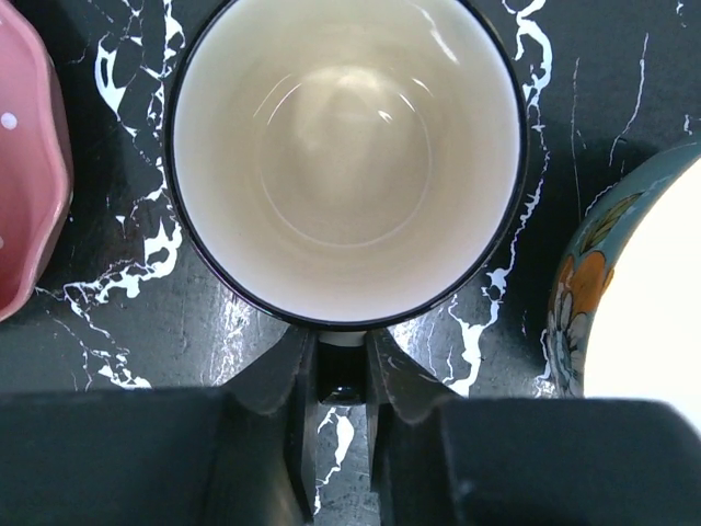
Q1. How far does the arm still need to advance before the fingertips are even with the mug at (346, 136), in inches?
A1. 2.0 inches.

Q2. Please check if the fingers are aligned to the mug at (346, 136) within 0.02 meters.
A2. No.

